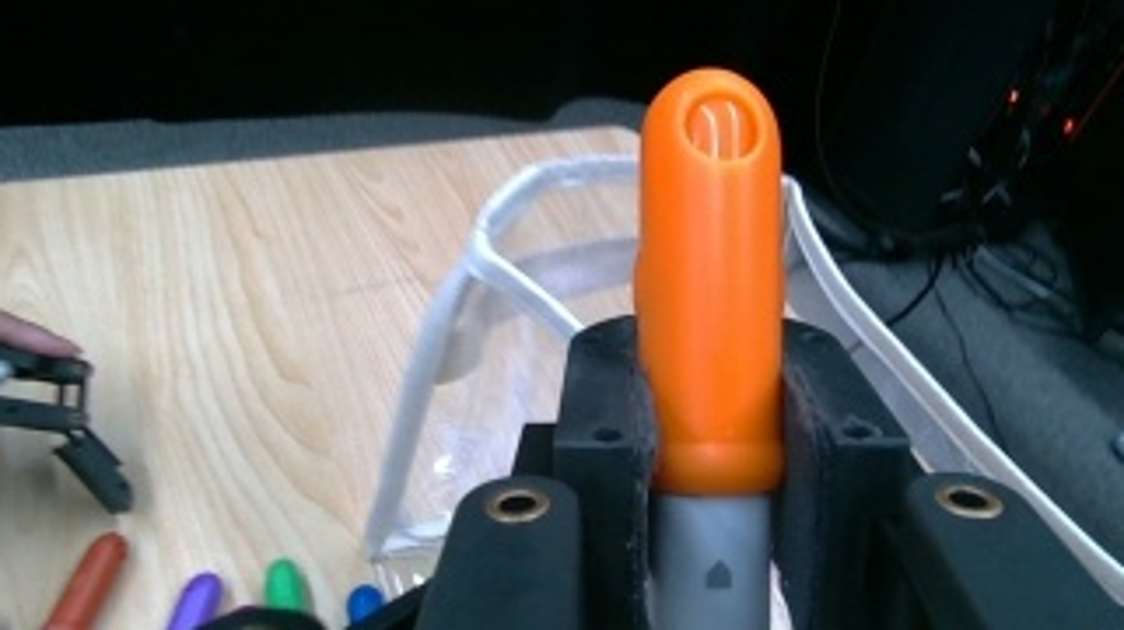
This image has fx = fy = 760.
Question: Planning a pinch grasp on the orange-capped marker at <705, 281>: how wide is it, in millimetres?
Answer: 18 millimetres

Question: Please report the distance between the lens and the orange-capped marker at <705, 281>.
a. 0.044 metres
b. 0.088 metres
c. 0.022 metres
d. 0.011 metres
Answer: b

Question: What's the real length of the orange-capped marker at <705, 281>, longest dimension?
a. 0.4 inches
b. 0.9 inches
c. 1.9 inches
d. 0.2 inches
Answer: c

